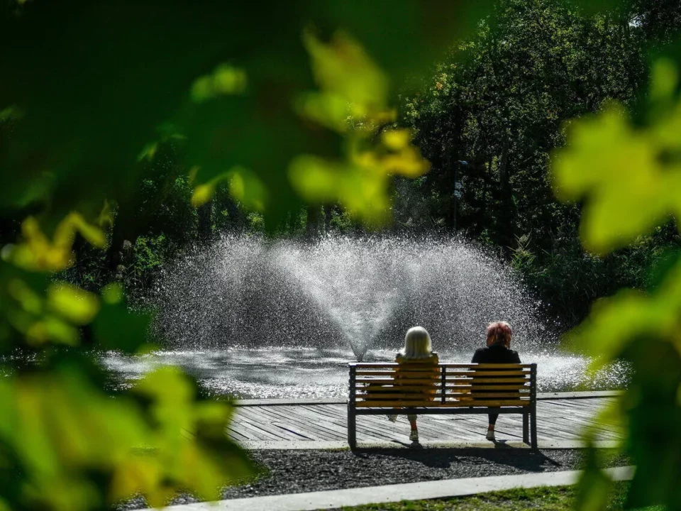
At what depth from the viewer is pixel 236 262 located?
4281 centimetres

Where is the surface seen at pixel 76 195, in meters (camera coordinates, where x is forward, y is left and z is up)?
(1.52, 0.24, 0.05)

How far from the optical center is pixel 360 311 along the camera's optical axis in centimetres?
3634

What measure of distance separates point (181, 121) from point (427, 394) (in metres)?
12.8

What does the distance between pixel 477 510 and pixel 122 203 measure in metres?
8.35

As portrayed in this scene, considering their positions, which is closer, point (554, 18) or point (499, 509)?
point (499, 509)

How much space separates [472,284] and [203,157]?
36908 mm

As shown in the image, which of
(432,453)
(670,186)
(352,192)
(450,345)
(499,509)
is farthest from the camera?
(450,345)

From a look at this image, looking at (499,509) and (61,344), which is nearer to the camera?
(61,344)

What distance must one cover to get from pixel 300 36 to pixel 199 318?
124 feet

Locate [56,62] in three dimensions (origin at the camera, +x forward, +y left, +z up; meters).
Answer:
(1.31, 0.22, 0.15)

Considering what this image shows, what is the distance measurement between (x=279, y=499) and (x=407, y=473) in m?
2.12

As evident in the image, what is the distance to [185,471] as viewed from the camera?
5.57ft

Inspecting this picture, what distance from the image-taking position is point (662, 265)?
128cm

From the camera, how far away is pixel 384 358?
31359 millimetres

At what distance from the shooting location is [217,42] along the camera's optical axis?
1353 millimetres

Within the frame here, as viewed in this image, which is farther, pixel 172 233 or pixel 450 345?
pixel 450 345

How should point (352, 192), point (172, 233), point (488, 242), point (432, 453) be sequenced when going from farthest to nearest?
point (488, 242)
point (432, 453)
point (172, 233)
point (352, 192)

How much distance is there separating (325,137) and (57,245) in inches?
20.8

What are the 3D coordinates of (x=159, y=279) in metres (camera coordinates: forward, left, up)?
(40.06, 4.37, -0.59)

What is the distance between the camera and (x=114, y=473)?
5.01ft

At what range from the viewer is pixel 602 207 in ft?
3.72

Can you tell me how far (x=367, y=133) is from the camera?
5.30 ft
